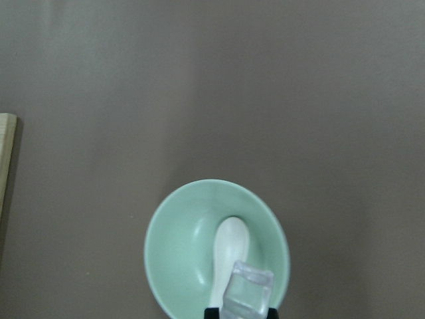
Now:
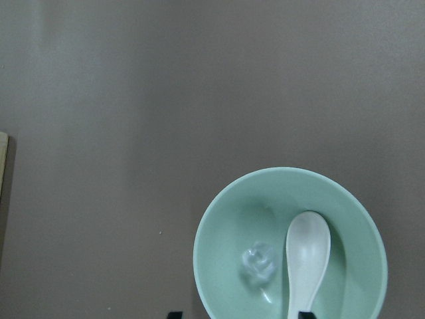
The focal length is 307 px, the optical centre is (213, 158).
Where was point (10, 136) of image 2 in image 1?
[18, 118]
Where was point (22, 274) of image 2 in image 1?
[22, 236]
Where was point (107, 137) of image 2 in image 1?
[96, 128]
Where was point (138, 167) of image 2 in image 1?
[118, 158]
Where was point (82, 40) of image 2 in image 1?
[82, 36]
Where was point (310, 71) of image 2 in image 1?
[268, 90]
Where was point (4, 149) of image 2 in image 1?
[14, 129]
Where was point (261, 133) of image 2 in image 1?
[220, 141]
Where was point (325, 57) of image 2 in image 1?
[283, 78]
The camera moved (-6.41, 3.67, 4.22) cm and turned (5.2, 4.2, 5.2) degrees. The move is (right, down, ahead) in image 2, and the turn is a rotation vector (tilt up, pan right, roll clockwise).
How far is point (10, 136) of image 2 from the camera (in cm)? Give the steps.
Same point in image 1: (18, 118)
Lens distortion: small
With the camera's turn undone = (18, 118) rotated by (-5.2, -4.2, -5.2) degrees = (-16, 164)
Parallax in y = 164 - 136 = 28 px
Pixels from centre = 164 - 158 = 6 px
Depth = (focal length * move down - pixels from centre * move ahead) / parallax = (307 * 3.67 - 6 * 4.22) / 28 = (1126.69 - 25.32) / 28 = 1101.37 / 28 = 39.3 cm
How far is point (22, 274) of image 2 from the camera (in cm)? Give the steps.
Same point in image 1: (22, 236)
Lens distortion: small
With the camera's turn undone = (22, 236) rotated by (-5.2, -4.2, -5.2) degrees = (-8, 291)
Parallax in x = -8 - 22 = -30 px
Pixels from centre = -8 - 213 = -221 px
Depth = (focal length * move right - pixels from centre * move ahead) / parallax = (307 * (-6.41) - (-221) * 4.22) / (-30) = (-1967.87 - (-932.62)) / (-30) = -1035.25 / (-30) = 34.5 cm
